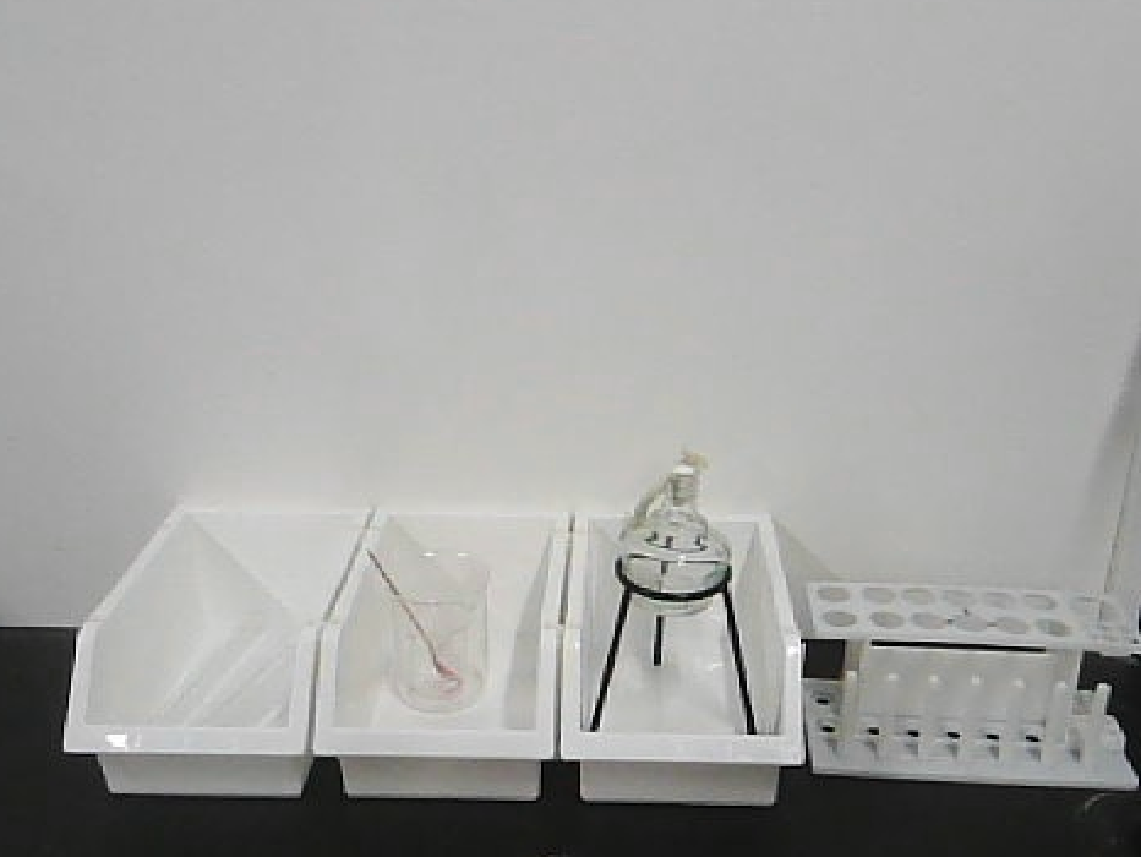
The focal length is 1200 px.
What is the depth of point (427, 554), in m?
0.954
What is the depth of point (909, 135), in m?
0.827
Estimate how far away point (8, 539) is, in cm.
98.4
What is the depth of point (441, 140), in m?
0.838
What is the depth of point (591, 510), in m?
0.947
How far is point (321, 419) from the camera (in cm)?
92.4
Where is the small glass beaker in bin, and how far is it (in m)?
(444, 598), 0.963 m
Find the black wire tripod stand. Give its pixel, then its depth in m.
(723, 591), 0.959 m
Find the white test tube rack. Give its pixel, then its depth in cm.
(953, 681), 86.4 cm
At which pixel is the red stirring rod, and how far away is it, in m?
(449, 672), 0.921 m
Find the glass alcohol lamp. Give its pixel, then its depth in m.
(669, 566), 0.832 m
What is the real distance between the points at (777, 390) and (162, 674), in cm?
50.3
